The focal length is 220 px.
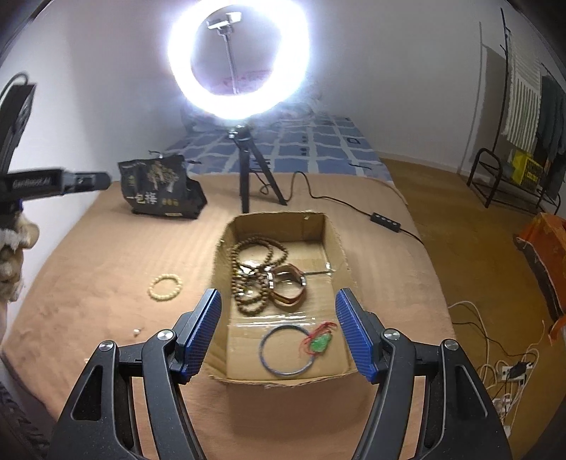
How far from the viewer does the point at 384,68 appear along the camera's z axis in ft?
3.505

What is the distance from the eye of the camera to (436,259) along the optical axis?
0.771 meters

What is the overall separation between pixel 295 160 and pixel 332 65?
1055mm

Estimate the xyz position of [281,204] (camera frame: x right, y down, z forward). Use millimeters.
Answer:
(7, -71, 500)

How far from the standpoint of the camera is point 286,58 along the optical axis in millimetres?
250

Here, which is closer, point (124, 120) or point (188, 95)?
point (188, 95)

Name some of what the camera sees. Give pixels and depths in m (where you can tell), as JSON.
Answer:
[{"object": "blue bangle", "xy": [261, 350]}, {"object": "black printed bag", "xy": [159, 191], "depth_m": 0.447}, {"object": "loose bead", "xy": [136, 332], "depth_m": 0.262}, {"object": "black tripod", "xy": [244, 177], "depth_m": 0.412}, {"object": "box", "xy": [283, 379]}, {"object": "brown strap watch", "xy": [288, 301], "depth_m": 0.290}]

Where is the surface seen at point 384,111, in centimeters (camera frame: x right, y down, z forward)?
(79.2, -92.8, 129.8)

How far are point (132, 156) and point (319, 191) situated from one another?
0.796 metres

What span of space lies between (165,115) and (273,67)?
0.934m

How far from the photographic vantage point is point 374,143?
1496 millimetres

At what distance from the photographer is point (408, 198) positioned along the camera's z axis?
1.124m

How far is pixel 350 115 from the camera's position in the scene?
1.378m

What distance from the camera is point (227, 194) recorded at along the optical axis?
0.542 m

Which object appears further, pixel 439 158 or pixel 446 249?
pixel 439 158

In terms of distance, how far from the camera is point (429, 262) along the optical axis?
35.2cm

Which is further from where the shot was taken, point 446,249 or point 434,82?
point 434,82

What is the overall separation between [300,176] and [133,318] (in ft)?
1.740
